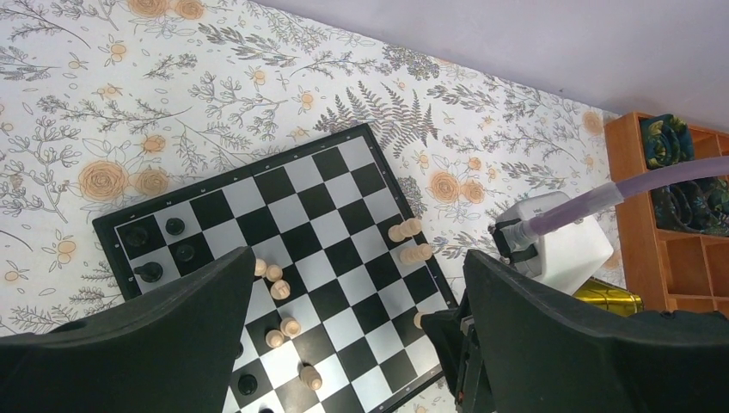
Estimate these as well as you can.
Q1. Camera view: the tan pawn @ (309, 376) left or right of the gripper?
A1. Left

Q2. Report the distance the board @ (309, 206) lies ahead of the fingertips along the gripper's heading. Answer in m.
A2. 0.165 metres

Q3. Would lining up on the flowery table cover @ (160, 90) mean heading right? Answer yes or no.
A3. No

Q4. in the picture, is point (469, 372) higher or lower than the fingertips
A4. Lower

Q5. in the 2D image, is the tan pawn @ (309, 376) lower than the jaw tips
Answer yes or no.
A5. Yes

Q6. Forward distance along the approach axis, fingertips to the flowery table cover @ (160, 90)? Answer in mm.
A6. 252 millimetres

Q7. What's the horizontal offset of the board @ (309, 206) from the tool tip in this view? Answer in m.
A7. Left: 0.056 metres

